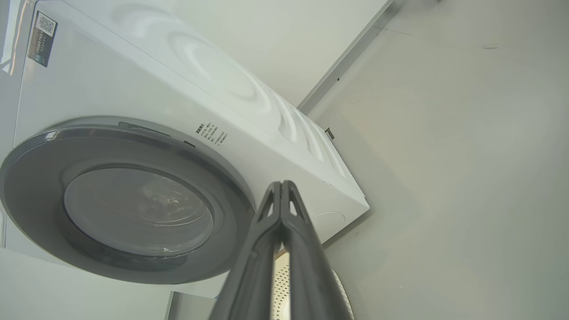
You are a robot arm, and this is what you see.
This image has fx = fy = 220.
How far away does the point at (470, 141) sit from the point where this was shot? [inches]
18.8 in
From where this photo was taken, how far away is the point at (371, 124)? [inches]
29.3 in
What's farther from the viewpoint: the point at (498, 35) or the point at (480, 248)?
The point at (498, 35)
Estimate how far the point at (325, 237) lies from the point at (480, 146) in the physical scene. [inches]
16.6 in
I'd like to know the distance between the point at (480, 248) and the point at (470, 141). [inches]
9.2 in
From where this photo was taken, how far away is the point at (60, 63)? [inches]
10.7 in
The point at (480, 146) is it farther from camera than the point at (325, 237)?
No
